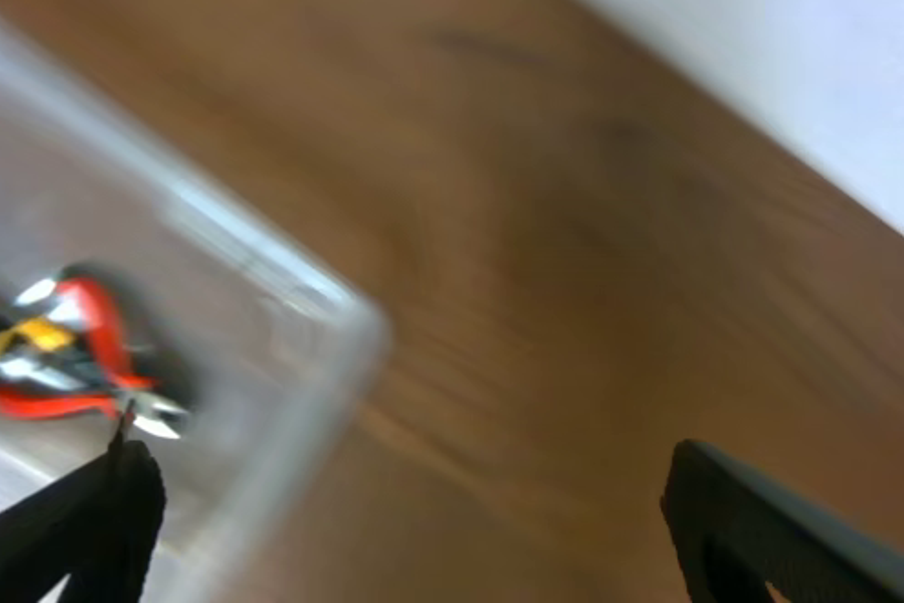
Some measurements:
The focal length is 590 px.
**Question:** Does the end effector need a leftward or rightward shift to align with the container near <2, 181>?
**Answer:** left

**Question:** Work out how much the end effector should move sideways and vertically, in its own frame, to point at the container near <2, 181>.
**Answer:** 9.4 in to the left / 0.9 in down

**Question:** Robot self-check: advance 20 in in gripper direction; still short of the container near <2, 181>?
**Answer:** no

